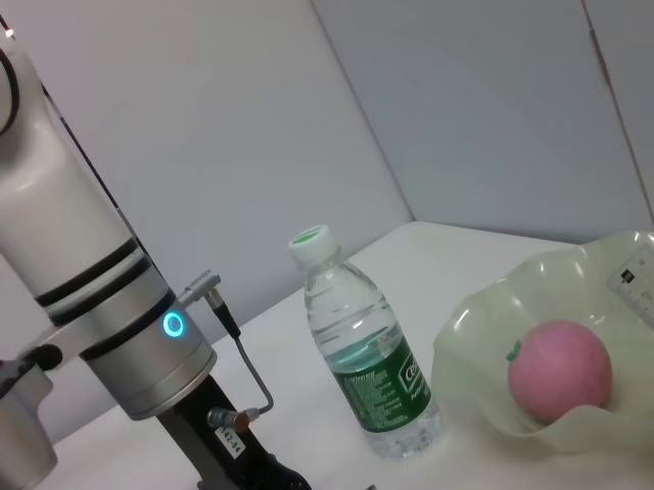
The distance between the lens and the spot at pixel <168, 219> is 82.2 cm.
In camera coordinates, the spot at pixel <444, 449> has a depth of 44.4 cm.
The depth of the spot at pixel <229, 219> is 84.8 cm.
